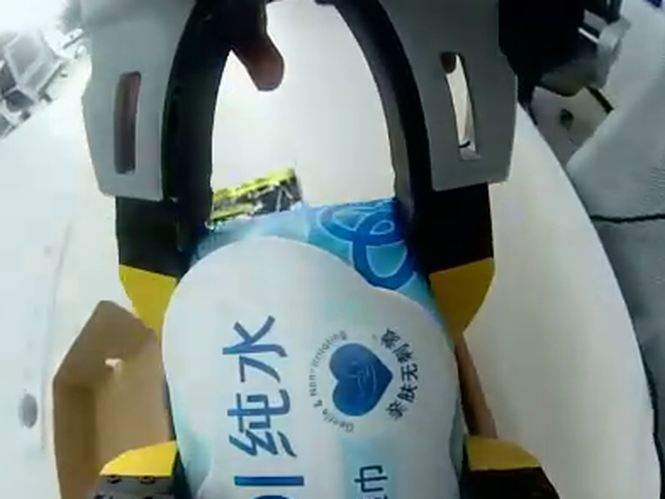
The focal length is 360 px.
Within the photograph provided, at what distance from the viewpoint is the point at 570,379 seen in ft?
0.70

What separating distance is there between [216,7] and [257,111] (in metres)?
0.35

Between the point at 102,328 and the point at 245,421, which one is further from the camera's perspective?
the point at 102,328

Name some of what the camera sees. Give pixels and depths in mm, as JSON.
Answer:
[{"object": "open brown shoe box", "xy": [92, 386], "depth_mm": 235}, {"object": "white table", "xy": [7, 284], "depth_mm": 350}]

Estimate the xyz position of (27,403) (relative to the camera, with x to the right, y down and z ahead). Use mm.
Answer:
(-333, 159, 260)

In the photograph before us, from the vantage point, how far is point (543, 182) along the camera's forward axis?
297 millimetres

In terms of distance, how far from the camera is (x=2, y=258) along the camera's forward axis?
1.246ft

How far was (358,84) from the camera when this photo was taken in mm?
397

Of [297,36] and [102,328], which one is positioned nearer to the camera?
[102,328]

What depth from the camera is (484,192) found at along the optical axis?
85 millimetres

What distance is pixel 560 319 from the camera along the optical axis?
9.29 inches

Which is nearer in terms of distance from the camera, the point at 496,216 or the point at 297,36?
the point at 496,216

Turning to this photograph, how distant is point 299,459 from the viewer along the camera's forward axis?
0.07 meters

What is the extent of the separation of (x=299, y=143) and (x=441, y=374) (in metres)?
0.32

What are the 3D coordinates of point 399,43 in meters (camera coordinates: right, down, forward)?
(0.015, -0.044, 0.067)

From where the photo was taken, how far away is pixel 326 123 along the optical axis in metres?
0.37

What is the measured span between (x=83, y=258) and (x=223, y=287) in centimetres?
35.6

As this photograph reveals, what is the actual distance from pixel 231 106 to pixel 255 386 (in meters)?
0.41
